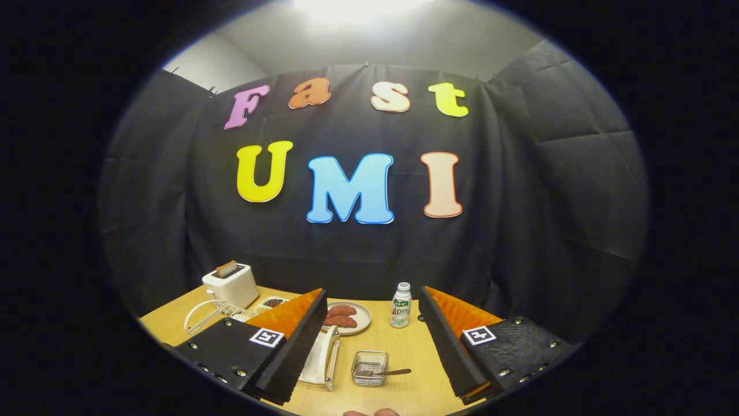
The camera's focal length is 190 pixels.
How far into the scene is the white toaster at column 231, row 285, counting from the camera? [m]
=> It's 0.461 m away.
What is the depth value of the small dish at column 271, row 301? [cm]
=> I'd estimate 59.4 cm.
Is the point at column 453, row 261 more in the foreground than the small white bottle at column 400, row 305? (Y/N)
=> N
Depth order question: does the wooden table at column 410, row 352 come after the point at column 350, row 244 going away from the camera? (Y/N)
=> N
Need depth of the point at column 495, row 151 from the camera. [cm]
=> About 69.4 cm.
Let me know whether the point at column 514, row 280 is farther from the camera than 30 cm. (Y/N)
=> Y
